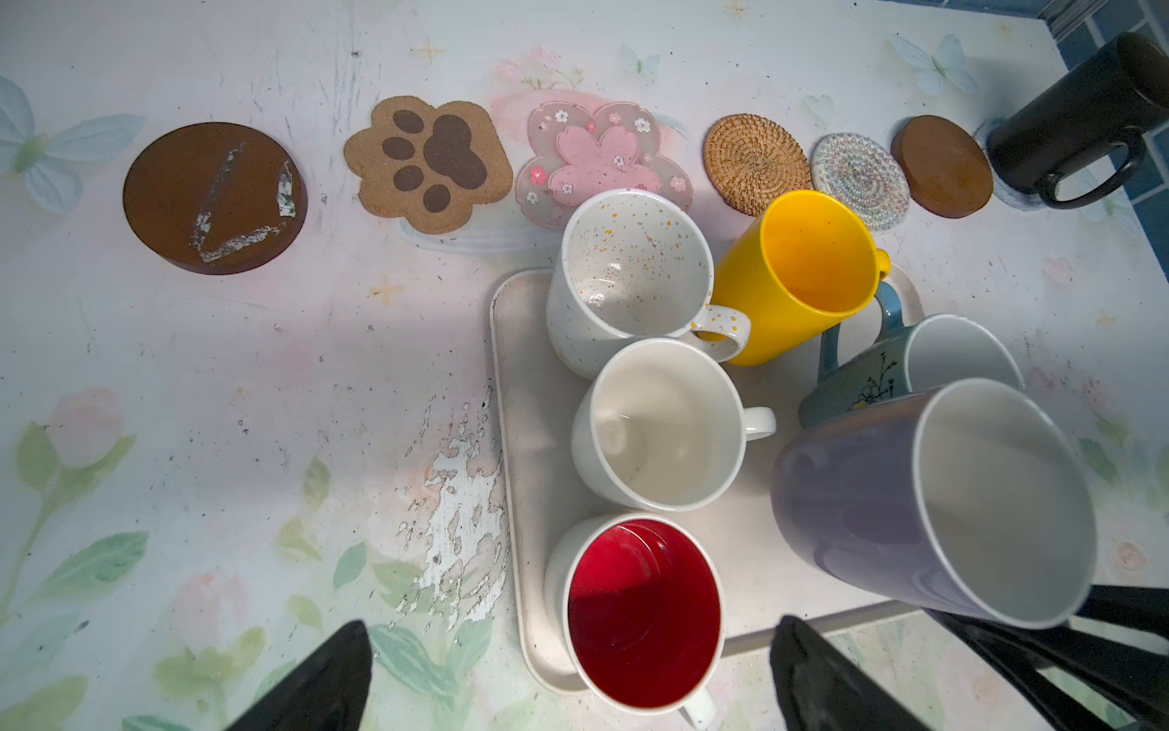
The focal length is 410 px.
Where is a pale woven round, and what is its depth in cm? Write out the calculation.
Position in the image: (860, 180)
Endpoints: (817, 142), (906, 213)
Size in pixels = sqrt((906 - 817)^2 + (213 - 142)^2) = 114 px
True size ≈ 10.8 cm
Distance from the camera = focal length * true size / size in pixels = 410 * 10.8 / 114 = 38.8 cm
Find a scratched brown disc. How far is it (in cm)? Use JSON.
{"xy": [215, 197], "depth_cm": 28.1}
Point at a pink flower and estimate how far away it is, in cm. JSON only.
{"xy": [595, 159], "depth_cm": 35.5}
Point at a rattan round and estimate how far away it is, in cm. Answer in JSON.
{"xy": [755, 161], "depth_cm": 38.2}
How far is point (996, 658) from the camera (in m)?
0.169
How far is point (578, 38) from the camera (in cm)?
38.4
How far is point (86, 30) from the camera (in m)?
0.303
